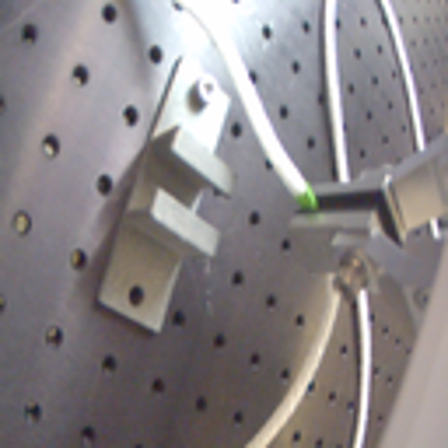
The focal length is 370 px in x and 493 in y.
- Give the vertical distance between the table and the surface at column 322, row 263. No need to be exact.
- Roughly 56 millimetres
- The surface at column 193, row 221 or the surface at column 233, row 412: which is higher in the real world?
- The surface at column 193, row 221
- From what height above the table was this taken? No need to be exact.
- Roughly 140 millimetres
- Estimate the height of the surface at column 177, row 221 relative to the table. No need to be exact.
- Roughly 28 millimetres
